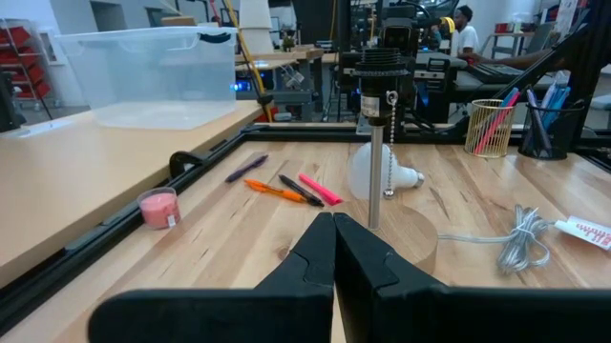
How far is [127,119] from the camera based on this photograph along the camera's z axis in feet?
3.077

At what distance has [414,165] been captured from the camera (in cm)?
58.0

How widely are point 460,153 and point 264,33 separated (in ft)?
5.968

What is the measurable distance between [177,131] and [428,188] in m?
0.687

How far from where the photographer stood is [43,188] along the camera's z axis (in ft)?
1.817

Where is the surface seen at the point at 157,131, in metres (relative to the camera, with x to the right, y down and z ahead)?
(-0.427, -0.118, 0.868)

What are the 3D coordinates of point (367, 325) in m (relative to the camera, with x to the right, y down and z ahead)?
(0.012, 0.032, 0.065)

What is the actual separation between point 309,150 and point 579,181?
483mm

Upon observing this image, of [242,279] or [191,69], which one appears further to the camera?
[191,69]

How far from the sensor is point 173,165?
0.613 m

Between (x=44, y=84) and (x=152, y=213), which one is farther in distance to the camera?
(x=44, y=84)

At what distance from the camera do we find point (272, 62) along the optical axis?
2.136m

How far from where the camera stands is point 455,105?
3.124 ft

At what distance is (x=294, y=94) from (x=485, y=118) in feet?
5.516

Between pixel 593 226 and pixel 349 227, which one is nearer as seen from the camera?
pixel 349 227

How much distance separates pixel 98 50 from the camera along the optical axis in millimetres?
854

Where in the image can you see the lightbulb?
(382,171)

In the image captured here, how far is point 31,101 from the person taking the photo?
12.197 feet
